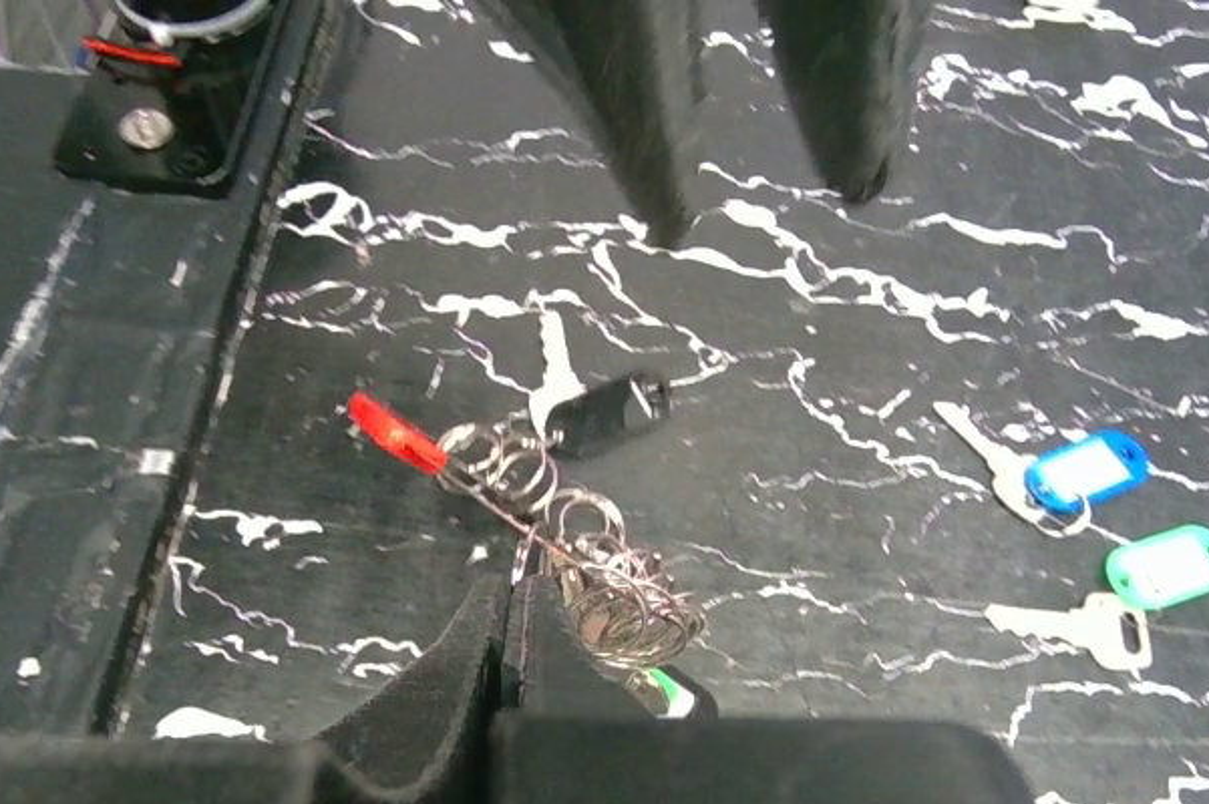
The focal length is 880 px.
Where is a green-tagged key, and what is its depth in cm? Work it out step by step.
Pixel: (1169, 567)
Opposite edges: (1160, 532), (1183, 601)
Apparent span = sqrt((1183 - 1160)^2 + (601 - 532)^2) = 73 px
True span: about 2.4 cm
Depth = focal length * true span / apparent span = 880 * 2.4 / 73 = 28.9 cm
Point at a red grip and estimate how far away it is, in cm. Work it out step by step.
Pixel: (383, 423)
Opposite edges: (349, 402), (441, 468)
Apparent span = sqrt((441 - 349)^2 + (468 - 402)^2) = 113 px
True span: about 4.0 cm
Depth = focal length * true span / apparent span = 880 * 4.0 / 113 = 31.2 cm
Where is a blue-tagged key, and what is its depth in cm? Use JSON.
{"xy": [1093, 471], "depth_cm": 30.3}
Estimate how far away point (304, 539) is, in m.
0.281
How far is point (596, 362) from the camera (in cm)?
31.5
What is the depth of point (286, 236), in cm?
33.3
